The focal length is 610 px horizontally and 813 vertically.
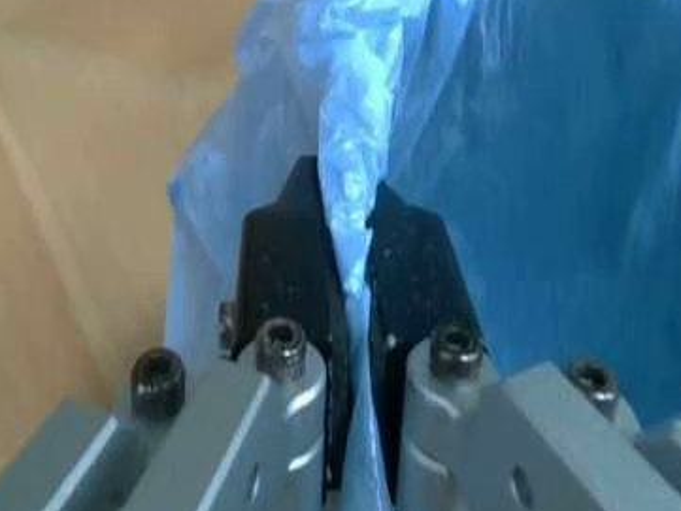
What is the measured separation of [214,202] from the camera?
0.163 m

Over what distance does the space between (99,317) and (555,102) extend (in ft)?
0.870

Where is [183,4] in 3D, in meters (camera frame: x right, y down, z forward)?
(-0.116, -0.139, 0.434)

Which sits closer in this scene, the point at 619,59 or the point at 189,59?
the point at 619,59

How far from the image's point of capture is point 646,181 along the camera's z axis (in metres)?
0.208

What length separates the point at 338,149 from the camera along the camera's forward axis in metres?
0.112

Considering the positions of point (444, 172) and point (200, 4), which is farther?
point (200, 4)

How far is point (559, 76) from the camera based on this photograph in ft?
0.621

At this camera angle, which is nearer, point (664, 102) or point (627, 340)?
point (664, 102)

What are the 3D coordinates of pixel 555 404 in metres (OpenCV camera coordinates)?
(0.026, 0.014, 0.079)

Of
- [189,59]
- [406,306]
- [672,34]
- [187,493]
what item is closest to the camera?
[187,493]

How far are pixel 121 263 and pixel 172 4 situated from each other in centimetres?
15.9

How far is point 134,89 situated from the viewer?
40.2 centimetres

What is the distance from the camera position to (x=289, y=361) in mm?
88

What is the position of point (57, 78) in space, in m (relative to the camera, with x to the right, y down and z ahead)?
(-0.193, -0.090, 0.394)

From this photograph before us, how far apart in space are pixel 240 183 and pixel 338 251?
57 millimetres

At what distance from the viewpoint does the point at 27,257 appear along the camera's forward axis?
35.0 cm

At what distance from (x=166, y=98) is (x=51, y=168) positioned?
0.272 feet

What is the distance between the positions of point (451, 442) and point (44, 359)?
1.001ft

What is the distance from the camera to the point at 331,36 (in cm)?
12.0

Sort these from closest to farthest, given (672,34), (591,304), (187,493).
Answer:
(187,493), (672,34), (591,304)

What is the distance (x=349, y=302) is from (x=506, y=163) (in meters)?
0.120

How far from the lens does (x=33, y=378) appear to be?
1.079 feet
